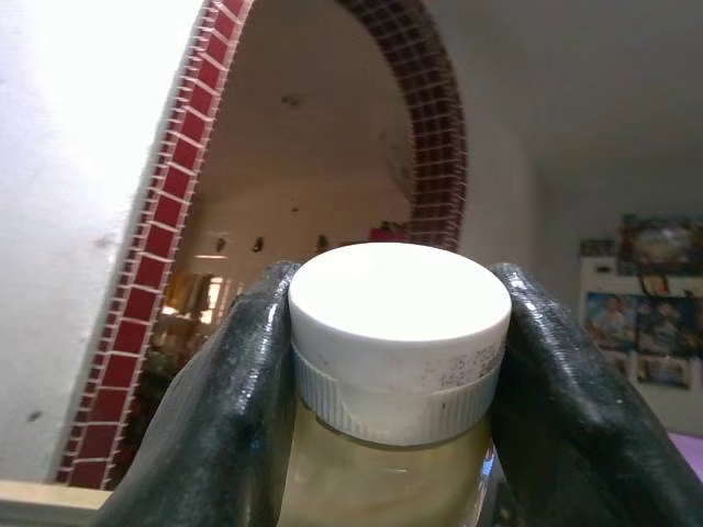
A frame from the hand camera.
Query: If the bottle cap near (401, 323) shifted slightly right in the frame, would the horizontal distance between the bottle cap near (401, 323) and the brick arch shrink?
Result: no
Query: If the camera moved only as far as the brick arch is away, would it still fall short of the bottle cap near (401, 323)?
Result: no
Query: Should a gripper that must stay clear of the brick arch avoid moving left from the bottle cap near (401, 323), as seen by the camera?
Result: yes
